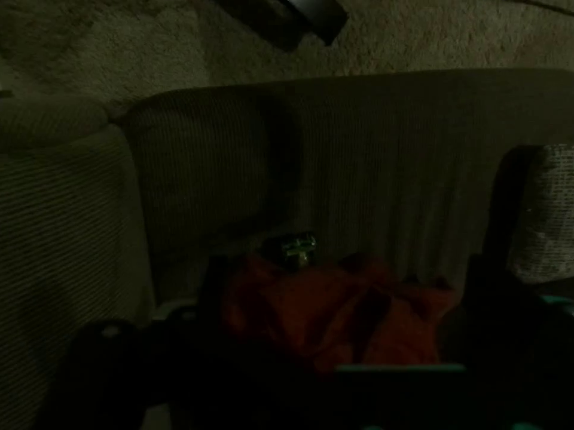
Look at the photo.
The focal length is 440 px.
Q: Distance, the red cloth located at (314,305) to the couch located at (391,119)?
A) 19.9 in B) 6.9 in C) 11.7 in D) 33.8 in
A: C
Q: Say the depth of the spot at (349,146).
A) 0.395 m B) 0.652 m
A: B
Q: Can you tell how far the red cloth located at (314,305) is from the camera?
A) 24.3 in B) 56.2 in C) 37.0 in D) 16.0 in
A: A
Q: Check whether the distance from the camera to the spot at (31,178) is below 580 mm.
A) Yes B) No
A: A
